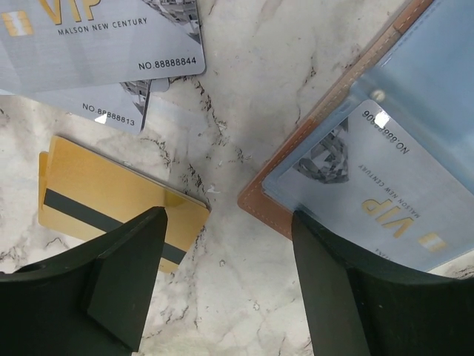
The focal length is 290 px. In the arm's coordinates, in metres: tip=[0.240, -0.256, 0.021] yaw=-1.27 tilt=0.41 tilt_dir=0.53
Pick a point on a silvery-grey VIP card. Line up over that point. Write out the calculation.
Silvery-grey VIP card: at (60, 44)
Going straight down, the gripper lands at: (228, 209)
Gap right in the image: about -0.068 m
Gap up in the image: about 0.082 m
Image right, in the arm's axes = (cos(yaw), sin(yaw)) = (cos(-1.27), sin(-1.27)) = (0.296, -0.955)
Image up, in the arm's axes = (-sin(yaw), cos(yaw)) = (0.955, 0.296)
Move = gap right * image right + gap up * image up = -0.068 * (0.296, -0.955) + 0.082 * (0.955, 0.296) = (0.058, 0.089) m
Target = tip + move = (0.240, -0.256) + (0.058, 0.089) = (0.298, -0.167) m
Distance to move = sqrt(0.058^2 + 0.089^2) = 0.106 m
Already lined up (within 0.02 m)? 0.106 >= 0.02, so no
